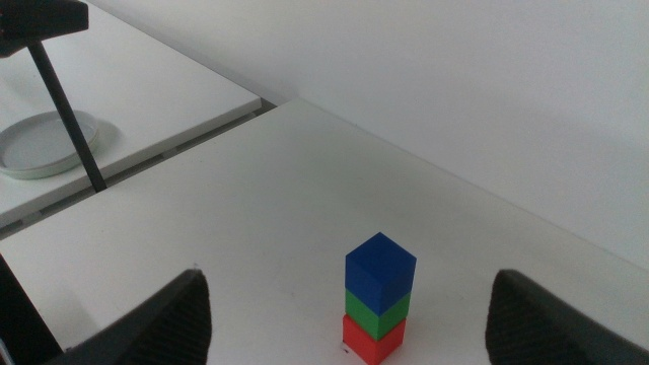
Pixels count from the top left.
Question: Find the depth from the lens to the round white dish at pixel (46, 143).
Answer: 83.9 cm

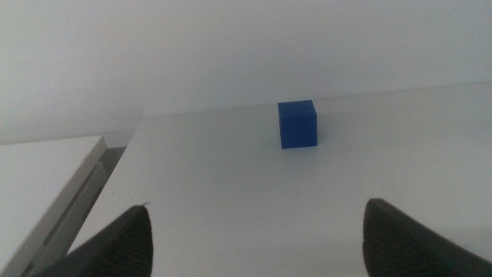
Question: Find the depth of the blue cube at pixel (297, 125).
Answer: 49.1 cm

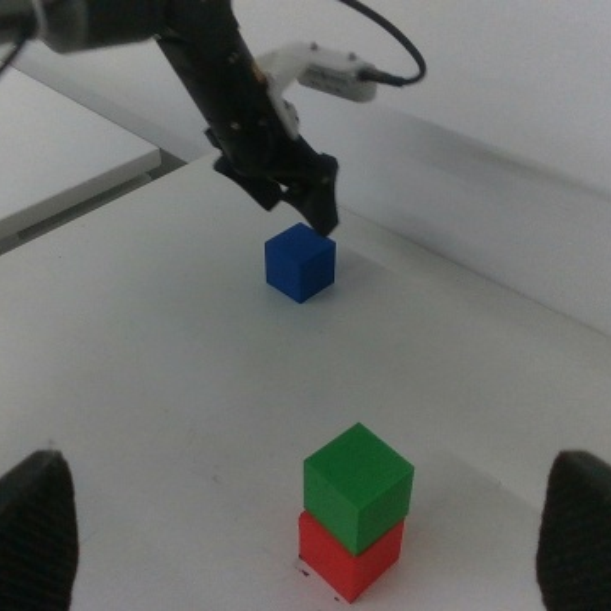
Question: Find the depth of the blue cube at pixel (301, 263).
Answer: 73.0 cm

